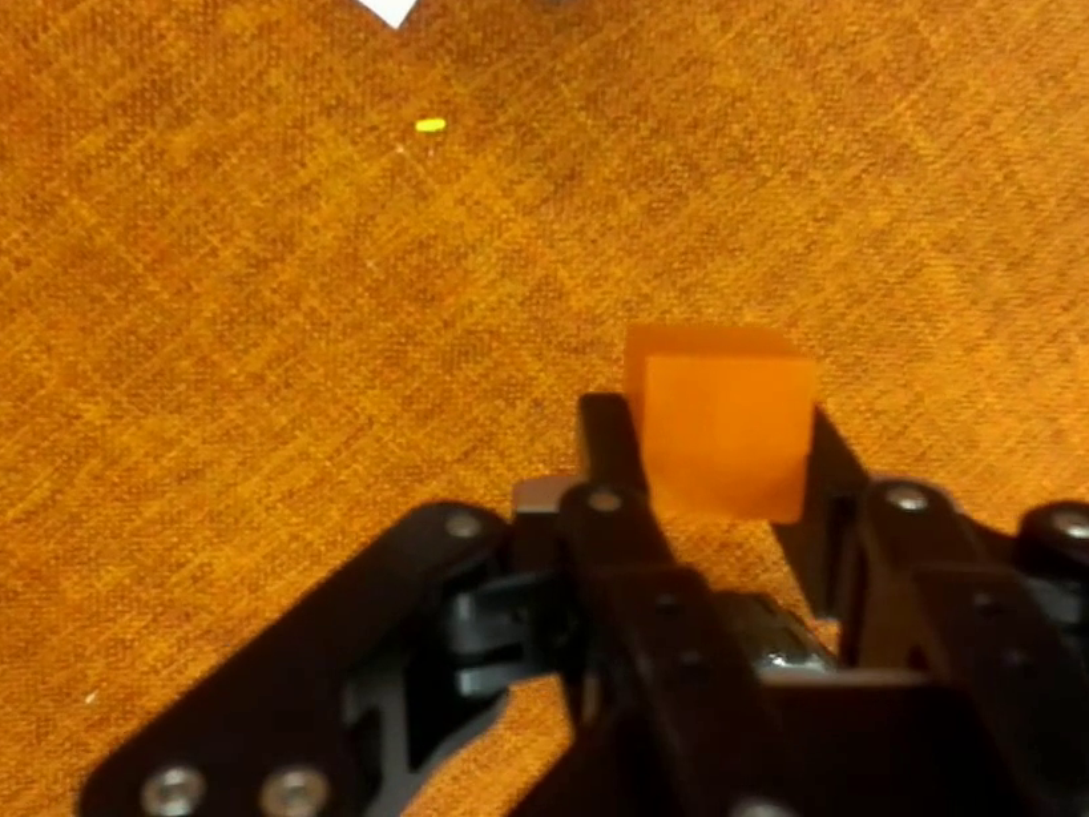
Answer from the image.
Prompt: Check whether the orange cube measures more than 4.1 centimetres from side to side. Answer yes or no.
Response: No.

